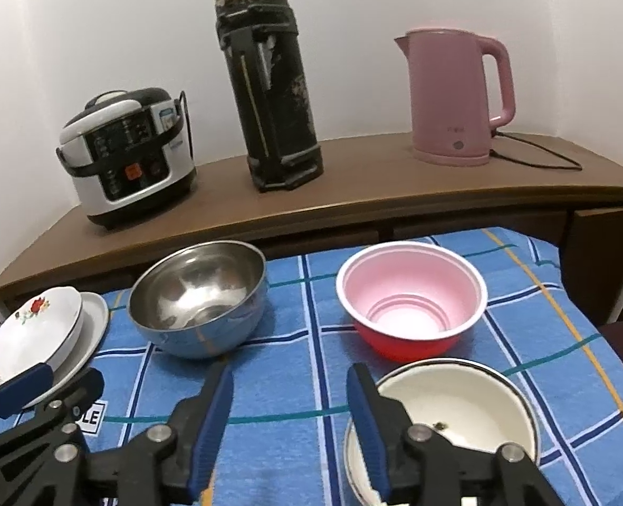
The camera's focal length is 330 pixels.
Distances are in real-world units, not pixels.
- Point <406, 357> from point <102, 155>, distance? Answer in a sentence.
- The distance is about 18 in.
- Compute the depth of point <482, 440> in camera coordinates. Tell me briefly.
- Somewhere near 6 in.
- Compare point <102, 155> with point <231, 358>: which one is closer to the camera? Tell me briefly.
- Should be point <231, 358>.
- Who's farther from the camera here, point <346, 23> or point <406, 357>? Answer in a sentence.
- Point <346, 23> sits farther back.
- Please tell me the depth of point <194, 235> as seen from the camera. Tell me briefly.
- Around 15 in.
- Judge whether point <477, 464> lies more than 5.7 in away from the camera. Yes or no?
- no
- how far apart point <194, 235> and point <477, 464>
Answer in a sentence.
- It comes to 15 in.
